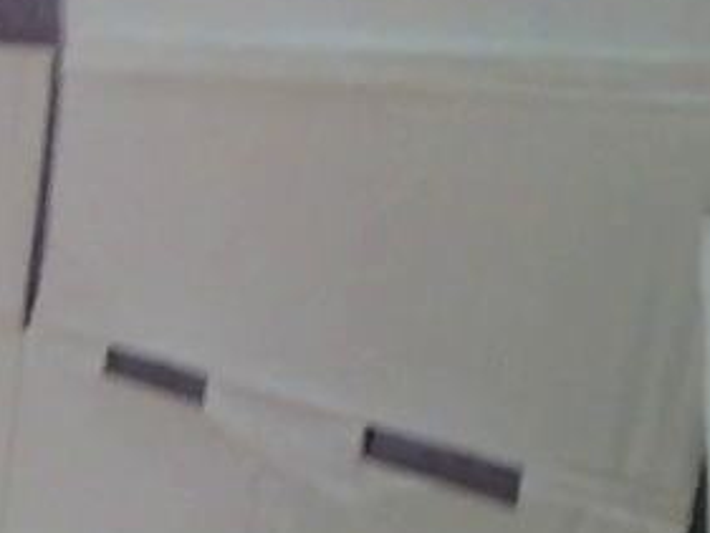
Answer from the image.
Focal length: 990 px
Q1. From this vantage point, how far off is pixel (x=390, y=117)?
A1. 4.8 inches

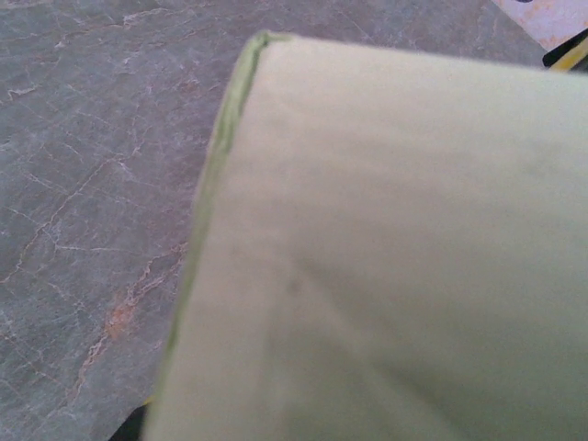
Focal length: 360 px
Q2. From this vantage point, how far off is pixel (x=179, y=94)?
A2. 9.2 inches

